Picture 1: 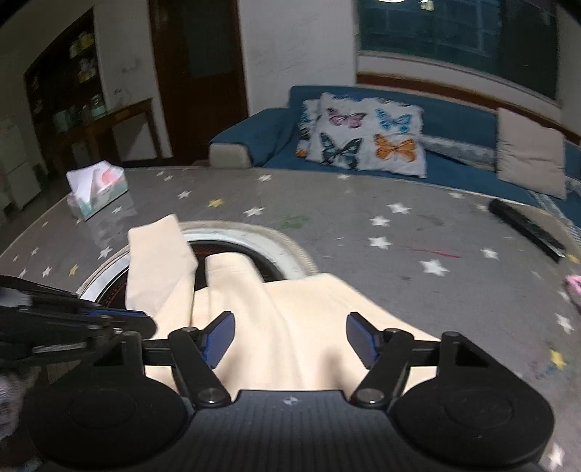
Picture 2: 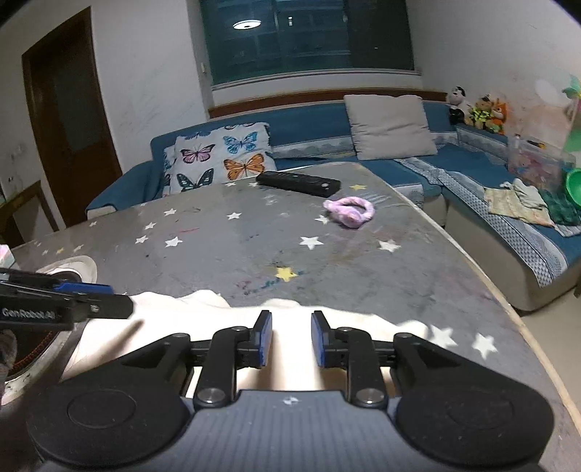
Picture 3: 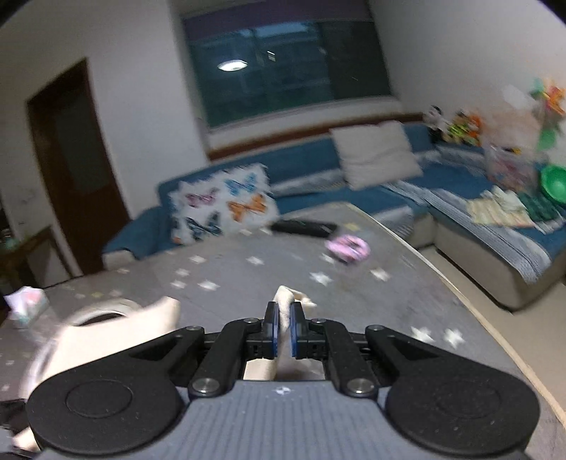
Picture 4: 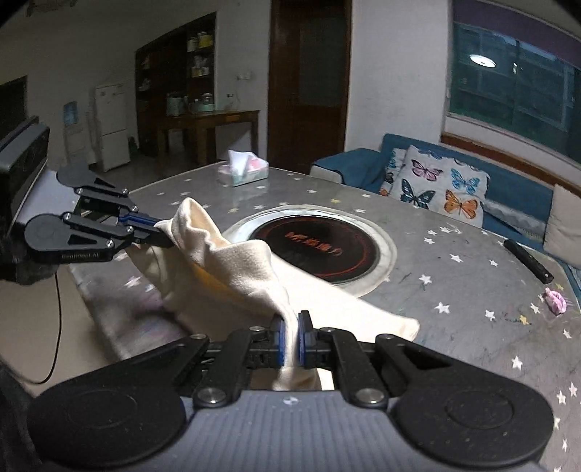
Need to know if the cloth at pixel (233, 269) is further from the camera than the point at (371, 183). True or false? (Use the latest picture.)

false

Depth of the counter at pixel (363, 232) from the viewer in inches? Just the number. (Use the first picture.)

12.9

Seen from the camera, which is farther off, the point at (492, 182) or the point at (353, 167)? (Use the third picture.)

point at (353, 167)

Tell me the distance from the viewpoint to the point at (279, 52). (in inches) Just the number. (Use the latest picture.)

82.6

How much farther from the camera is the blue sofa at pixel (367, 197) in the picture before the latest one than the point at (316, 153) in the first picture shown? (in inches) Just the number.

10.6

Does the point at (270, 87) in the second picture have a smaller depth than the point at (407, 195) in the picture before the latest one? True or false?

false

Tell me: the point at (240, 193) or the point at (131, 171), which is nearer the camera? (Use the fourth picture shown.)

point at (240, 193)

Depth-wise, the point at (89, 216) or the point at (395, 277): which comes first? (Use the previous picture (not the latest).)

point at (395, 277)

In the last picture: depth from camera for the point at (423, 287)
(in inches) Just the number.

15.1

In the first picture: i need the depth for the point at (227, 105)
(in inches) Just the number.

76.1

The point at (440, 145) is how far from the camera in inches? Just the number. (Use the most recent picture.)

63.9

